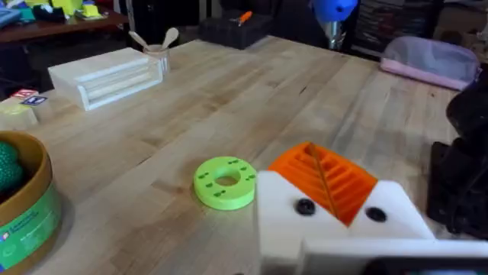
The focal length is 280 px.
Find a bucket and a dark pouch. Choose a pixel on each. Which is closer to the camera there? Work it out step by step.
Bucket: pixel (27, 214), depth ≈ 25.4 cm
Dark pouch: pixel (427, 56), depth ≈ 75.7 cm
Comparison: 25.4 < 75.7
Closer to the camera: bucket
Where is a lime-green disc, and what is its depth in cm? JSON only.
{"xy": [223, 182], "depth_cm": 39.7}
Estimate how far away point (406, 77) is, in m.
0.790
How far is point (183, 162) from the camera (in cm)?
43.5
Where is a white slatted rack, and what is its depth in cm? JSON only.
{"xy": [107, 76], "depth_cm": 56.4}
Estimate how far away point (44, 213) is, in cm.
27.6
